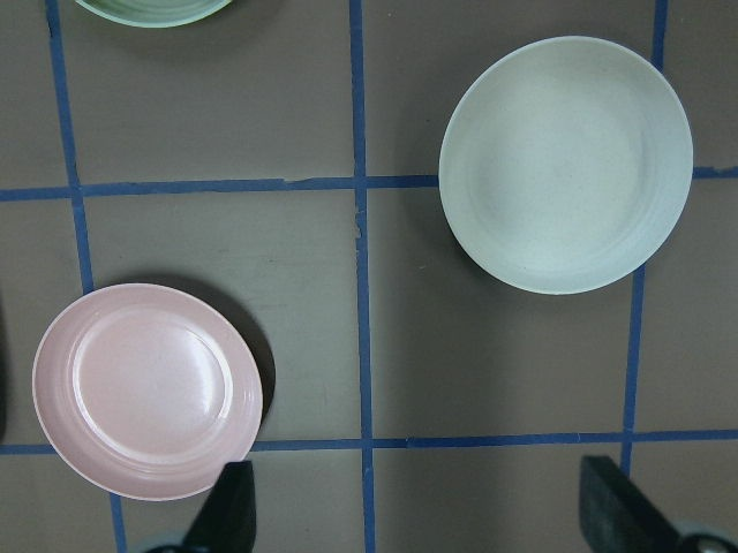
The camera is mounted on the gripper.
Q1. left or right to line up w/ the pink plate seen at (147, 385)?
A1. left

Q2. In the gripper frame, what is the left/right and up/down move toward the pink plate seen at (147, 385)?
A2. 22.0 cm to the left and 7.6 cm down

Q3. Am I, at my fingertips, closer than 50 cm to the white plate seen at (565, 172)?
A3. yes

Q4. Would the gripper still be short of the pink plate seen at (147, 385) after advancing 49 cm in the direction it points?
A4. no

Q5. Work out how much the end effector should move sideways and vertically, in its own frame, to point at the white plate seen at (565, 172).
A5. 14.7 cm to the right and 11.3 cm up

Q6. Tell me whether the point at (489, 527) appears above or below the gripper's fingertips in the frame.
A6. below

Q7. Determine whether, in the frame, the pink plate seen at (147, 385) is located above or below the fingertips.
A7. above

